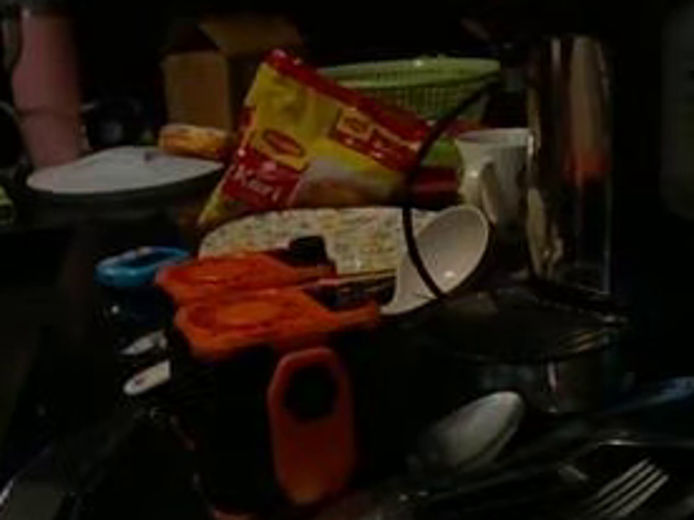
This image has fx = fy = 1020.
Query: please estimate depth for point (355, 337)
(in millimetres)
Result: 404 mm or so.
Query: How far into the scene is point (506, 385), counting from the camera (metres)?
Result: Point (506, 385) sits about 0.459 m away.
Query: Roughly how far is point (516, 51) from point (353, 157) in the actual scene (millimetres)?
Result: It comes to 293 mm.
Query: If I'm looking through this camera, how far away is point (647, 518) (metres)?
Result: It's roughly 0.369 m from the lens.
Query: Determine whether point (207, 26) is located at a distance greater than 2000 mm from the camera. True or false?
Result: False
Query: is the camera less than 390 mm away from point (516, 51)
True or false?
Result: False
